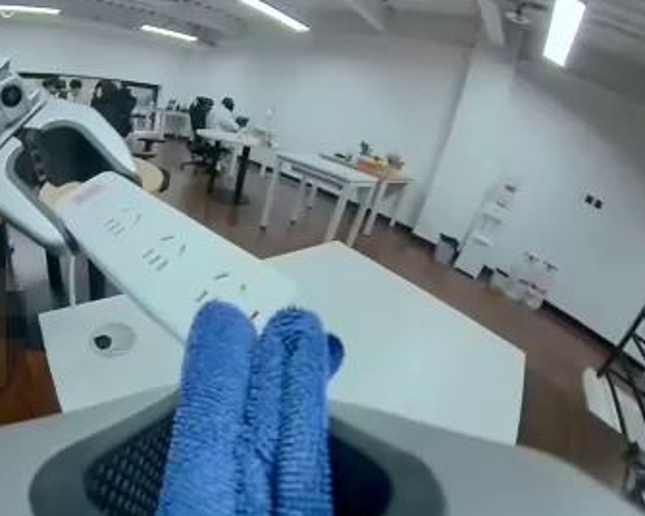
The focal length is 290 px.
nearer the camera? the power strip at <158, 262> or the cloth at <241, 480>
The cloth.
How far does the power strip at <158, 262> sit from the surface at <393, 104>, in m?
4.283 meters.
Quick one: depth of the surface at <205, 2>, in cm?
363.1 centimeters.
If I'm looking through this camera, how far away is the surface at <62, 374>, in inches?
10.0 inches.
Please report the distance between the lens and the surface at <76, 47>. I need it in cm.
321.2 centimeters.
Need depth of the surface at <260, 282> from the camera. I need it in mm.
129 millimeters.
